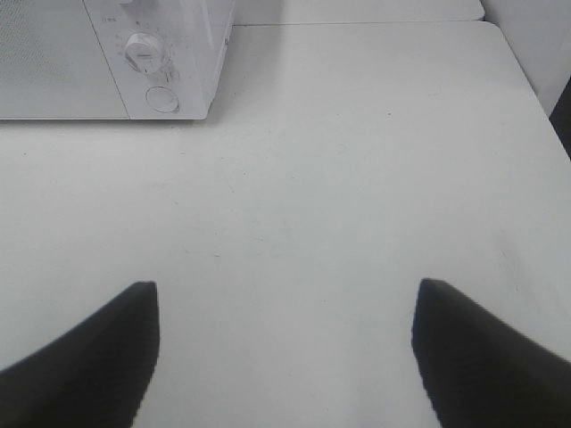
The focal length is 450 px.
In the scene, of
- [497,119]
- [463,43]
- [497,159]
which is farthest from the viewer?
[463,43]

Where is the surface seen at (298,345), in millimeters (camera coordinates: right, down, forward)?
(10, 120, 359)

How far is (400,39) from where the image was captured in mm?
652

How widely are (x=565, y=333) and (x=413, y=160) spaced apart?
0.704ft

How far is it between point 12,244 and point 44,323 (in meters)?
0.102

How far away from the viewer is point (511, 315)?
1.212 ft

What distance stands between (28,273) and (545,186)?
511 mm

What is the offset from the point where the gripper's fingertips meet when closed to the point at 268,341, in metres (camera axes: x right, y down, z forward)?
(-0.014, 0.086, 0.241)

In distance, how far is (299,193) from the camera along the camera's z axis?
0.464 metres

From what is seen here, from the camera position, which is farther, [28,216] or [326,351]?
[28,216]

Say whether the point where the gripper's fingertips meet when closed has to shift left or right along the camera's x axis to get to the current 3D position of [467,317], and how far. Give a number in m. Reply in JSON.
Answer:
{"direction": "right", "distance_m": 0.038}

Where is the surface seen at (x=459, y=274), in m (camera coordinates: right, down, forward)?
(0.153, 0.068, 0.395)

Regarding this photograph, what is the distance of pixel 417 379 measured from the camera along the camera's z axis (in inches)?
13.32

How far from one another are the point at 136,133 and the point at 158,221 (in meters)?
0.144

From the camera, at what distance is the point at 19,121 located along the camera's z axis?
56.0 centimetres

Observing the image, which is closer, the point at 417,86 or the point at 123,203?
the point at 123,203

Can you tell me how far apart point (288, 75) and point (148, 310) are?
531 millimetres

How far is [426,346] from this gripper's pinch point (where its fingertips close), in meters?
0.036

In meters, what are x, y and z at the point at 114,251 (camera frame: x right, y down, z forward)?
(-0.163, 0.052, 0.427)

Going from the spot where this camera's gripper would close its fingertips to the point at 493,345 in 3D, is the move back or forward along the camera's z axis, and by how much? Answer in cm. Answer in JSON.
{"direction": "back", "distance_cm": 3.6}

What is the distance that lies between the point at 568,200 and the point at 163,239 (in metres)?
0.401

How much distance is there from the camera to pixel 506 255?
40.6 centimetres

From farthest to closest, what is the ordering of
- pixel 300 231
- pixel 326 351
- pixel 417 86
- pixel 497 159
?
pixel 417 86 → pixel 497 159 → pixel 300 231 → pixel 326 351

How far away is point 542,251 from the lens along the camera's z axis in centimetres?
40.8

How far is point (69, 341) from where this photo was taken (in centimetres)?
8.5

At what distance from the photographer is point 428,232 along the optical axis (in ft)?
1.397

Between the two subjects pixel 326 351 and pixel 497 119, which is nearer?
pixel 326 351
